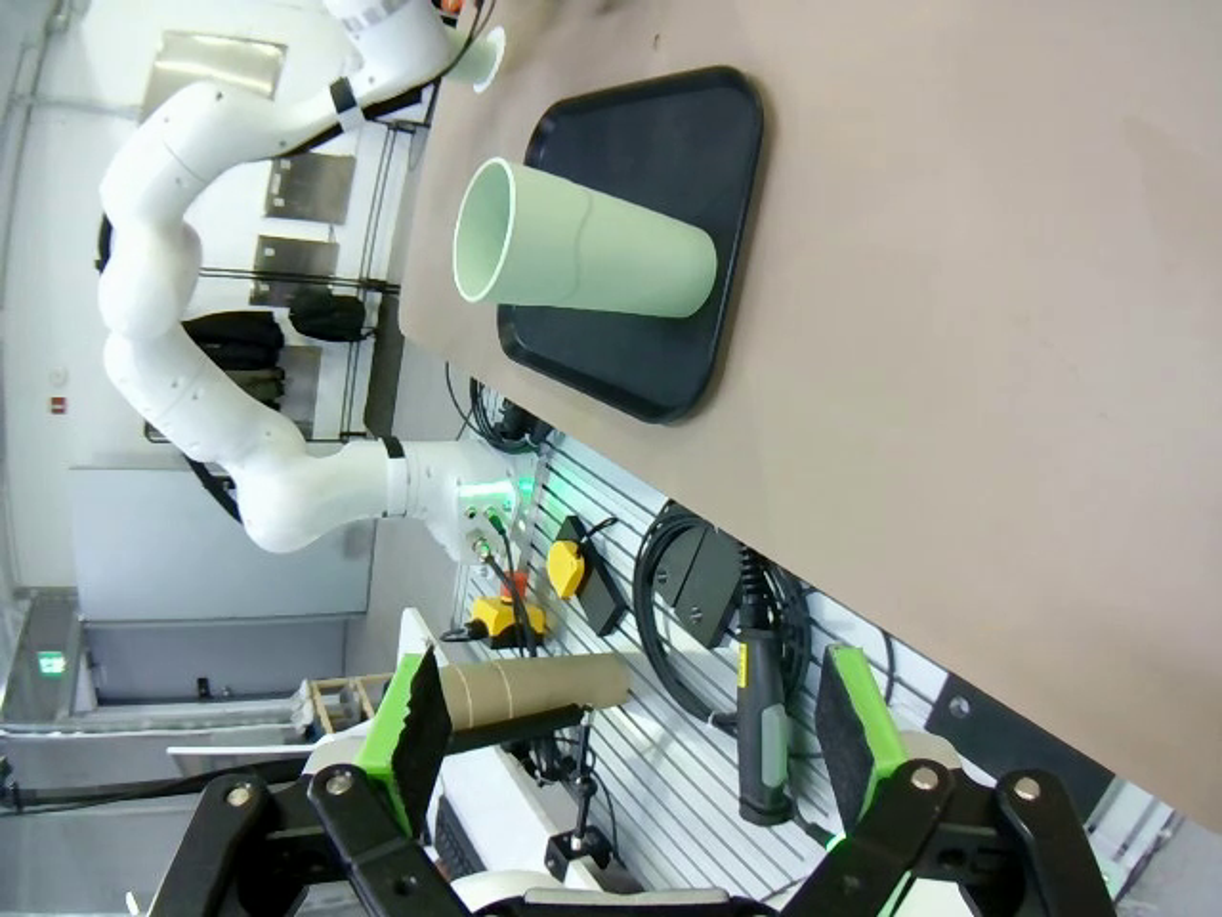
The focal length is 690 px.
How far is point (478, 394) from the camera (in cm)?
104.0
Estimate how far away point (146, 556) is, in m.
3.644
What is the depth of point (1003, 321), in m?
0.289
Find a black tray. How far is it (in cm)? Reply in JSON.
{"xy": [669, 144], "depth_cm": 49.5}
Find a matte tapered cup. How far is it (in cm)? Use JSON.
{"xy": [541, 239], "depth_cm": 36.6}
